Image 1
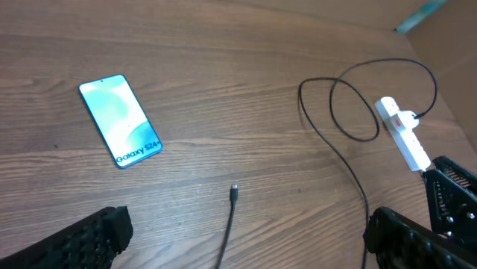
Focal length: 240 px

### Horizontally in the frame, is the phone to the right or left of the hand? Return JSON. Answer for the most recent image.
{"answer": "left"}

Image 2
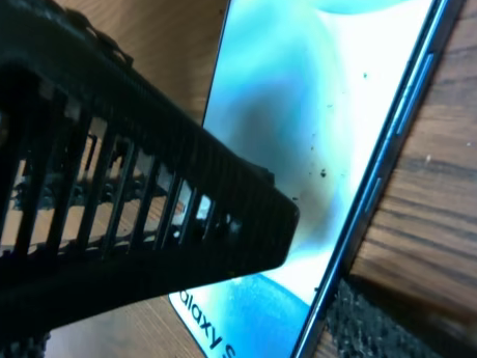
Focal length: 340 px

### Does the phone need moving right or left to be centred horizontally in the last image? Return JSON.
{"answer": "left"}

